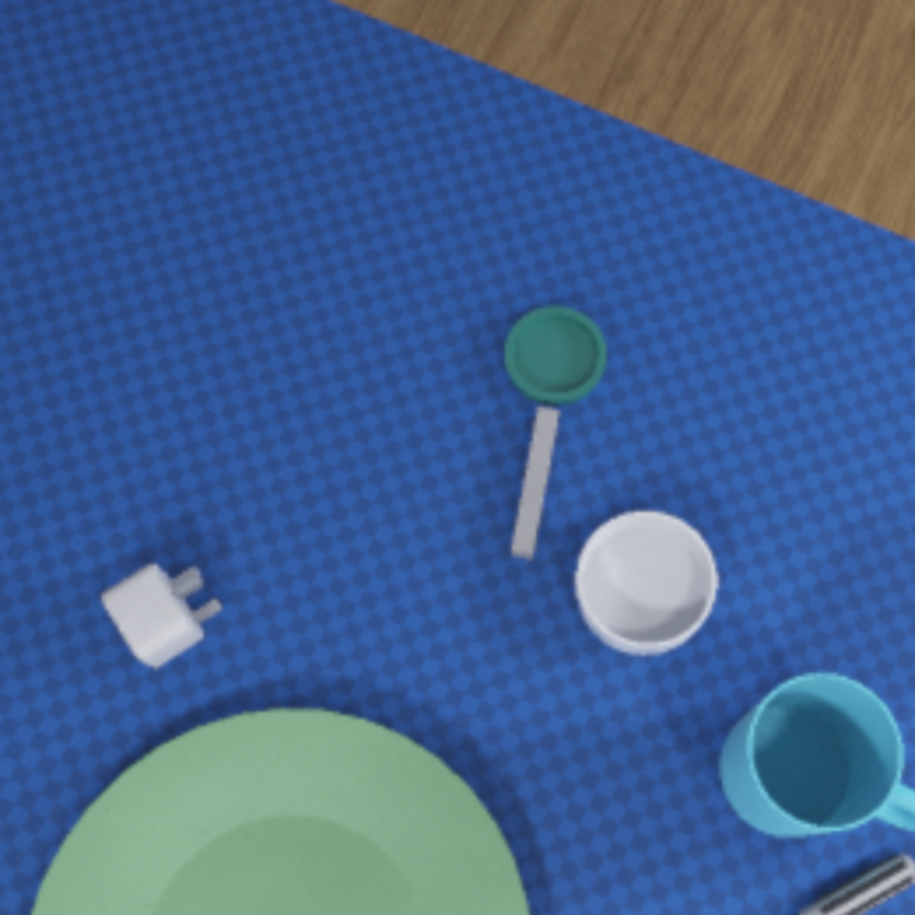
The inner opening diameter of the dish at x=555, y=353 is 49 mm.
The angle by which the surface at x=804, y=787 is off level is 0°.
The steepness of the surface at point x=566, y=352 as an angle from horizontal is 0°.
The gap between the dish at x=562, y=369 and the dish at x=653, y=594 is 78 mm.
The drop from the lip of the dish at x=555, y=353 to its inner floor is 8 mm.
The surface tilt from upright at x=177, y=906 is 89°.
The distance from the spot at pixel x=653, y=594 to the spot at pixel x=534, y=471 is 95 mm.
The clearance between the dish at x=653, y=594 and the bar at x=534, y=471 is 26 mm.
